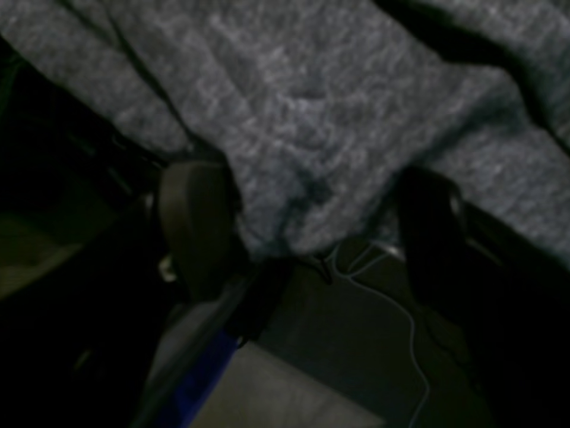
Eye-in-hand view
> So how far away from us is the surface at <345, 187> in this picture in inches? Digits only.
3.9
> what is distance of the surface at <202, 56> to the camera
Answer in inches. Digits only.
4.6
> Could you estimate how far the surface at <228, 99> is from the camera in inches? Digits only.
4.5
